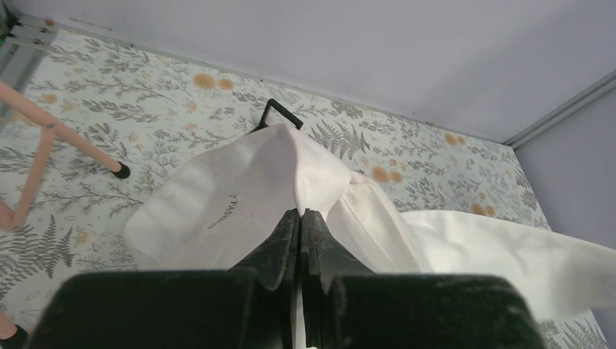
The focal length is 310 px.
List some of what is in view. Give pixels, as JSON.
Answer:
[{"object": "fabric", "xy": [239, 190]}]

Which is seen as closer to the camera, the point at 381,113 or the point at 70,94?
the point at 70,94

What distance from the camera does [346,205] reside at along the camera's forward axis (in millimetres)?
173

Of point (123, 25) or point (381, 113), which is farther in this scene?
point (381, 113)

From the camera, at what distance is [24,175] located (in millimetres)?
390

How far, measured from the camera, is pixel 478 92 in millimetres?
739

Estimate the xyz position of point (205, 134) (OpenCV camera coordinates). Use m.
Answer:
(-0.175, -0.073, 0.525)

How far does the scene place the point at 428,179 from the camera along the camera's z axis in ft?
2.268

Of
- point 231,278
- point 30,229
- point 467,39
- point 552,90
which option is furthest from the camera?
point 552,90

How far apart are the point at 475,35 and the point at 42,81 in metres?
0.749

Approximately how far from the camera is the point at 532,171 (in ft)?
2.846

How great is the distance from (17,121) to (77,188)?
0.128m

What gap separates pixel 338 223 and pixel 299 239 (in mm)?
70

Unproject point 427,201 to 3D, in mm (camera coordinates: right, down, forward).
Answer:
(248, 49, 655)

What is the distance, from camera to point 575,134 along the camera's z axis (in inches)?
30.73

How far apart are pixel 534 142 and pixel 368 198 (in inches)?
36.46

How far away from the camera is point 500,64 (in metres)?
0.669

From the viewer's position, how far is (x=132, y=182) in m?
0.439
